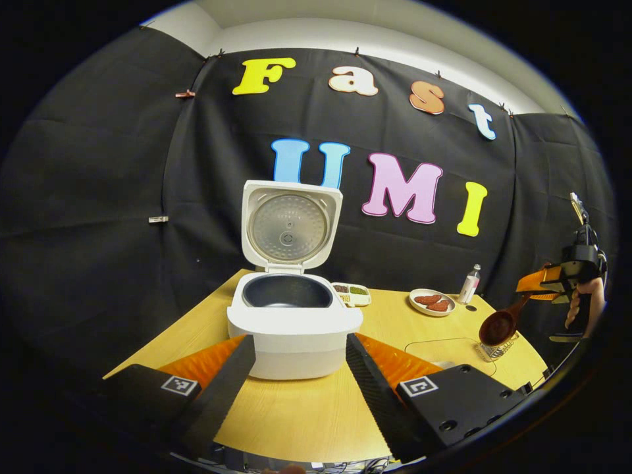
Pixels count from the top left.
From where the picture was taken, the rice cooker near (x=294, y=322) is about 11.7 inches away.
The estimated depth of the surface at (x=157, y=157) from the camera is 26.8 inches.
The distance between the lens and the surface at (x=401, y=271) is 35.5 inches.
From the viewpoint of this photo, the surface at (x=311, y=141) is 32.3 inches away.
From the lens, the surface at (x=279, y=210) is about 19.8 inches away.
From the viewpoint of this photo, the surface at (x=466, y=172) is 30.8 inches away.
